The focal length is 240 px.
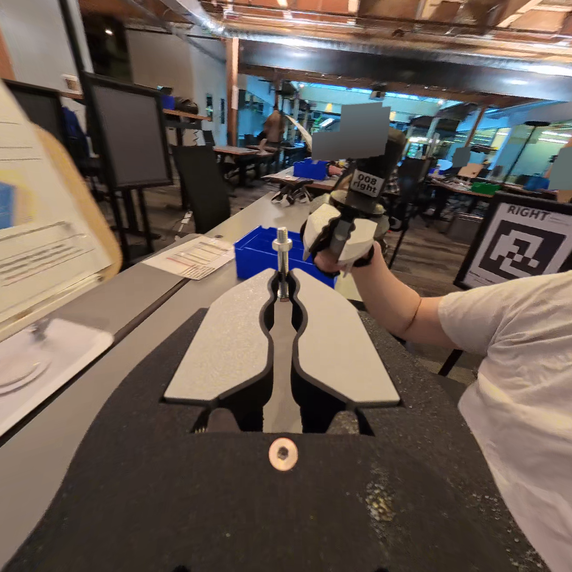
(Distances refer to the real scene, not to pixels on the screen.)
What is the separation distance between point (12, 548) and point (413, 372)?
402 millimetres

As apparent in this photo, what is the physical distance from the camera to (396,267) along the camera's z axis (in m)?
2.73

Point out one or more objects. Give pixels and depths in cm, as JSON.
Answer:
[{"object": "bolt", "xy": [283, 263], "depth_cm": 13.4}, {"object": "white short-sleeved shirt", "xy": [507, 356], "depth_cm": 35.2}, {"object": "white label", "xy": [366, 184], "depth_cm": 31.5}]

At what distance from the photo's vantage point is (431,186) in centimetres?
462.9

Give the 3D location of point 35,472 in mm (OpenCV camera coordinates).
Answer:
(-288, 214, 276)

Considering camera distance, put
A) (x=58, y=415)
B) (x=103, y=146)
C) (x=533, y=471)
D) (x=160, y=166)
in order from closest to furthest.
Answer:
(x=533, y=471) < (x=58, y=415) < (x=103, y=146) < (x=160, y=166)

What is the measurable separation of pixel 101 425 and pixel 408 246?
3.79m

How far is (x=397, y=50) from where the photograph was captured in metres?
4.42

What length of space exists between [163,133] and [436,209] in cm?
531.5

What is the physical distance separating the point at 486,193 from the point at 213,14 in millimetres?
6100

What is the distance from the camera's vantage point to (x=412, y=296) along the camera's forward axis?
48.8cm

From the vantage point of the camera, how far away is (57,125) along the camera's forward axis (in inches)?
32.10

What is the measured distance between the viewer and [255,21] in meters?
4.63

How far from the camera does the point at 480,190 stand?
12.234ft

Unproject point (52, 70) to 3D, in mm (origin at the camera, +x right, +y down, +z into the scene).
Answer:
(-3576, -3311, 3681)

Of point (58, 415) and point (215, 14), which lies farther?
point (215, 14)

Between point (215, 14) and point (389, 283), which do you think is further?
point (215, 14)

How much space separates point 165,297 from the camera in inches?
22.82
